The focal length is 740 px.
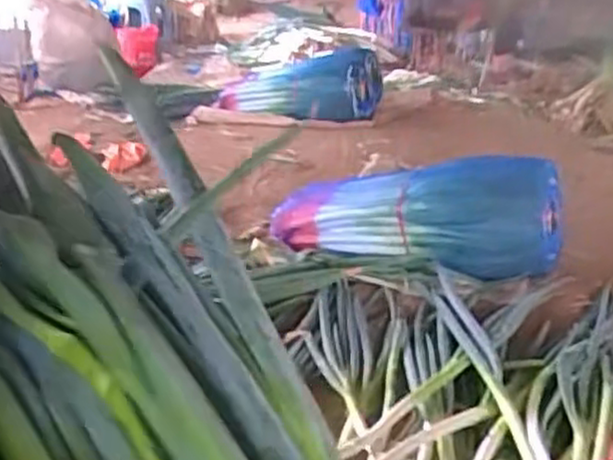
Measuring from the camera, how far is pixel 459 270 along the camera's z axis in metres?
1.666

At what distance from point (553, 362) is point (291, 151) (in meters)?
1.392

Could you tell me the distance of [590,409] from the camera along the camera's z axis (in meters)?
1.164

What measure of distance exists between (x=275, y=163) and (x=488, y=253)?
0.862 m

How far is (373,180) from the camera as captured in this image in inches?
73.50

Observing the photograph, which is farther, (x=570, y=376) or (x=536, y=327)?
(x=536, y=327)

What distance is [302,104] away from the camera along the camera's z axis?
290.1cm

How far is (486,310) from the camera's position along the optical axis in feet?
5.345

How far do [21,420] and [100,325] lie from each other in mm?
68

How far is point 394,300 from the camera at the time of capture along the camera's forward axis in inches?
63.40

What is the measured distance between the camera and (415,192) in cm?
171.3

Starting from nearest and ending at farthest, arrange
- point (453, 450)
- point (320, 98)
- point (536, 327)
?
point (453, 450) < point (536, 327) < point (320, 98)

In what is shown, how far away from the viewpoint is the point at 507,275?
1.633 metres

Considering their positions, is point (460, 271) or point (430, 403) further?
point (460, 271)

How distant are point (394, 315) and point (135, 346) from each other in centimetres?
115.0

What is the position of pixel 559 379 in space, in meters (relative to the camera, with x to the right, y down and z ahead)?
(0.416, 0.246, 1.246)

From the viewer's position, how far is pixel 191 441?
39.7cm

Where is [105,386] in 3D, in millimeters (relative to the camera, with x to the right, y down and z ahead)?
(-116, 90, 420)

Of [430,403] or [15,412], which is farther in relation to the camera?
[430,403]

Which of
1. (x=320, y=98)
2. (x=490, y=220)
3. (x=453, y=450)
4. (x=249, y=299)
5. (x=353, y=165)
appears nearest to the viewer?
(x=249, y=299)

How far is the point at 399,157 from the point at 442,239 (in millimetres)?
807

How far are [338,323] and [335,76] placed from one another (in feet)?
4.784

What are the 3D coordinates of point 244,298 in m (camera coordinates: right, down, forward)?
(-0.046, 0.050, 0.543)
